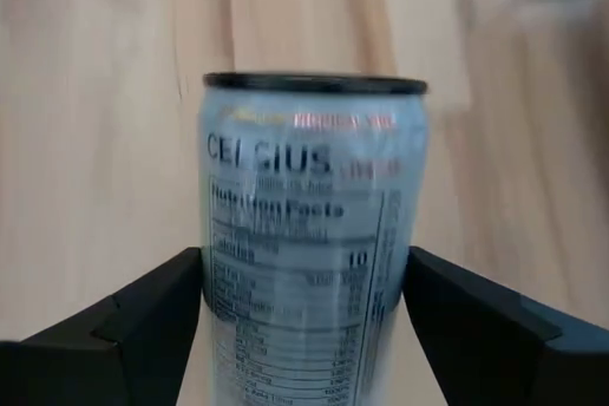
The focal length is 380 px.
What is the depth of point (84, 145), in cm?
20.4
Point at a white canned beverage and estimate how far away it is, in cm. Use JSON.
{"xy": [314, 139], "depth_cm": 7.4}
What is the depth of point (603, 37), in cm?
22.4
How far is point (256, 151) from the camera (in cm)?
7.8
